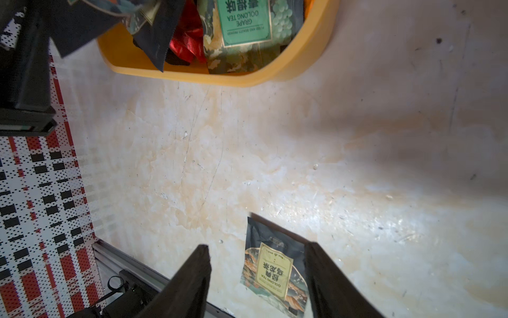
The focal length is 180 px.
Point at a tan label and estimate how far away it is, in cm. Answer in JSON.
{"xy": [275, 264], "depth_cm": 19.4}
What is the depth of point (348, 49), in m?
0.133
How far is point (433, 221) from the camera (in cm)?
12.2
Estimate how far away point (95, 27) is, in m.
0.125
